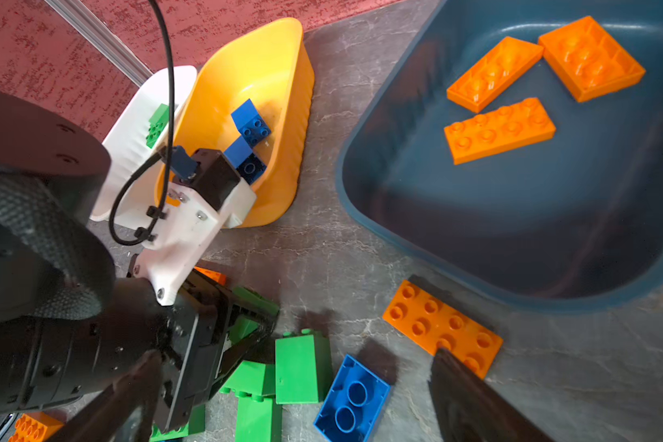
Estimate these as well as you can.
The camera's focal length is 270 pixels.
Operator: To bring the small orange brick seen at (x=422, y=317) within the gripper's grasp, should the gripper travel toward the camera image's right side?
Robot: yes
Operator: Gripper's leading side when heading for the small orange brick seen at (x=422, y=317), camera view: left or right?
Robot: right
